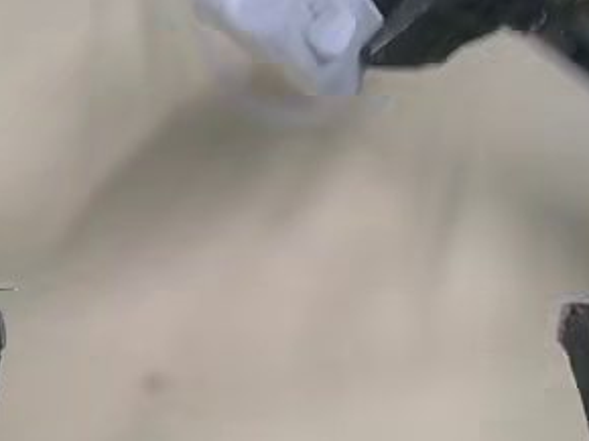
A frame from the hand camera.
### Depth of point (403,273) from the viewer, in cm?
Around 33.9 cm.

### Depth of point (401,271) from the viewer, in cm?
Around 34.0 cm.

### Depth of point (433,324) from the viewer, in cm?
Around 32.8 cm.

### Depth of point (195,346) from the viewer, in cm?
Around 25.2 cm.

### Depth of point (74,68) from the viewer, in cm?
Around 31.4 cm.

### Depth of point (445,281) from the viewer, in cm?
Around 35.4 cm.

